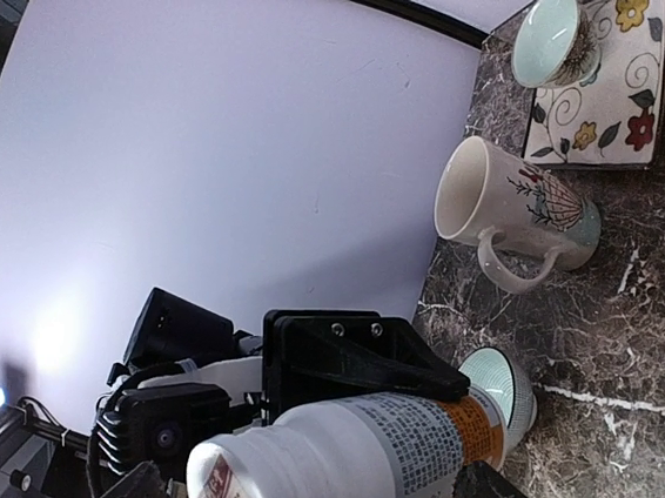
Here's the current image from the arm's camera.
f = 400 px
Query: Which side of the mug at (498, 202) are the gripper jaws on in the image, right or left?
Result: Left
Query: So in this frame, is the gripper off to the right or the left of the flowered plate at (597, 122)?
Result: Left
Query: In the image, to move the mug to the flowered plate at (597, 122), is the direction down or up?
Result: Up
